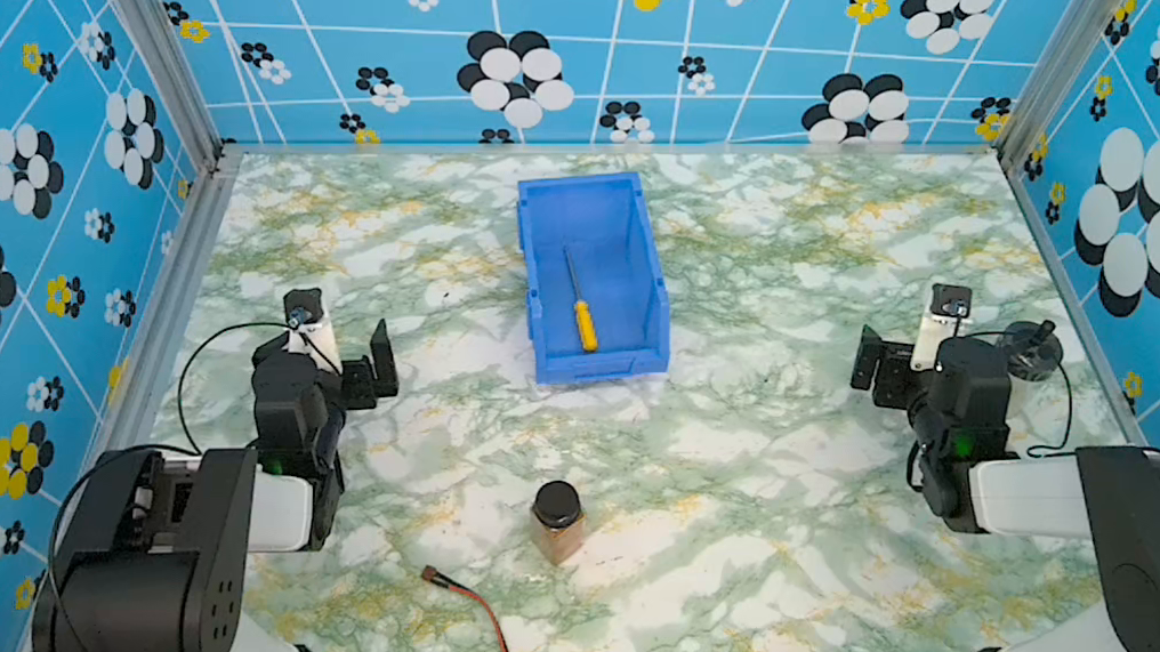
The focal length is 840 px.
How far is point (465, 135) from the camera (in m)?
1.24
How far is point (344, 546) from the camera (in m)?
0.87
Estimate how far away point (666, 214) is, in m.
1.15
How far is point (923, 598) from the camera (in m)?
0.83
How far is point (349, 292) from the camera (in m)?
1.07
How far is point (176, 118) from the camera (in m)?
1.20
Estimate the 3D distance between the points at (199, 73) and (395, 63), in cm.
27.5
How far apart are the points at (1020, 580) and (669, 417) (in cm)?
38.2
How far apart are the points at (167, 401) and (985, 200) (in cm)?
109.1
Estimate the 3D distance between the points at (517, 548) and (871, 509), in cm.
37.5
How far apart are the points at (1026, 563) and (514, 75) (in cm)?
83.5
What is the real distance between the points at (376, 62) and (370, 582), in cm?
66.4
